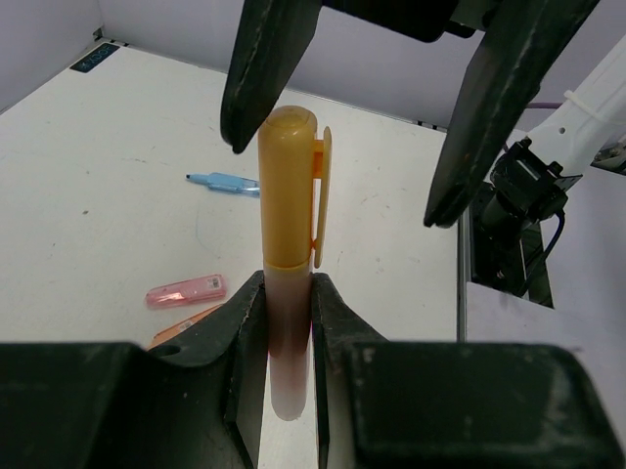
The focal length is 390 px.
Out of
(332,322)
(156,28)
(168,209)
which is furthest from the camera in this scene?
(156,28)

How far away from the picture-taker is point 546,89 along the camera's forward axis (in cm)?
67.1

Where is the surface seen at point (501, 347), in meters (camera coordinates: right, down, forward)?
(0.018, 0.010, 0.034)

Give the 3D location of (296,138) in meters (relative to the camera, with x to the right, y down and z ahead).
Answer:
(-0.002, -0.024, 0.091)

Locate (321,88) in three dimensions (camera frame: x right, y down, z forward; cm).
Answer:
(3.1, -29.6, 75.7)

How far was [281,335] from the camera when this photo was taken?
0.425ft

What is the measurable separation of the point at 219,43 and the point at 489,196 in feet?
1.868

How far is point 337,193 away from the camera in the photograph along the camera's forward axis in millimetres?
565

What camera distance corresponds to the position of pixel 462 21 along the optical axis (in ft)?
0.395

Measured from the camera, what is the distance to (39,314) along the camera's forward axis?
0.395 meters

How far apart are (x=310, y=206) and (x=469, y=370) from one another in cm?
7.6

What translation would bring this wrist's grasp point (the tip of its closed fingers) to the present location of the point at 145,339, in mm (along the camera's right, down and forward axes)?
(-161, 88, 246)

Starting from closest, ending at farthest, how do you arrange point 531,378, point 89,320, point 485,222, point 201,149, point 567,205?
point 531,378 → point 89,320 → point 485,222 → point 201,149 → point 567,205

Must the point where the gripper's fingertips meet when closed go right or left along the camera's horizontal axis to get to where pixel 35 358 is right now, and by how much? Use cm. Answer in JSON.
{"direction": "left", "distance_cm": 1.9}

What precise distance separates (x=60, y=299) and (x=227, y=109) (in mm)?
424

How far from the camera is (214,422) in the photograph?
0.060 m

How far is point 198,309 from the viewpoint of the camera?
0.424m

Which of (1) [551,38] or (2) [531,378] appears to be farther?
(1) [551,38]

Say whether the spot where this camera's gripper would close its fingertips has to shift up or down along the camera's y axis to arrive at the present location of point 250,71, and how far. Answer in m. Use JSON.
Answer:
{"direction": "up", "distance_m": 0.050}

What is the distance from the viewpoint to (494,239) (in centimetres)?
54.1

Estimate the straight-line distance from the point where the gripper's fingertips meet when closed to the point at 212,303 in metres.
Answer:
0.304

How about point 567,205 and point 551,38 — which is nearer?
point 551,38

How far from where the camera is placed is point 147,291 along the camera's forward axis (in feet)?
1.406

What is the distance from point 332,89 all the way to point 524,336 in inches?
21.55

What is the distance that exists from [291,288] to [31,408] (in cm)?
8.9

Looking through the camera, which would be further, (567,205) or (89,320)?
(567,205)

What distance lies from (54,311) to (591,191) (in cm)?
82.2
